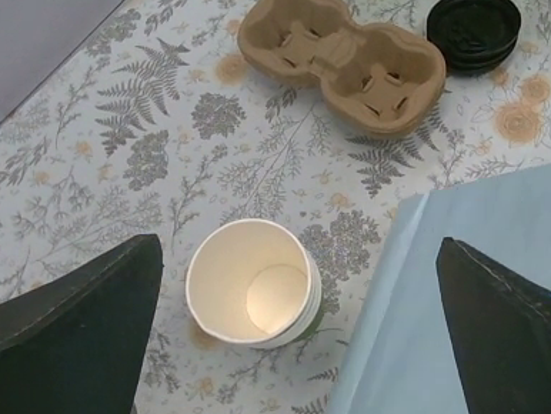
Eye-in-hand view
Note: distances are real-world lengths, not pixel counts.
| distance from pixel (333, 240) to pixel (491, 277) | 0.442 meters. |
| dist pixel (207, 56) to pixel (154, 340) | 0.322 meters. |
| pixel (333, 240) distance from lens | 0.551 meters. |
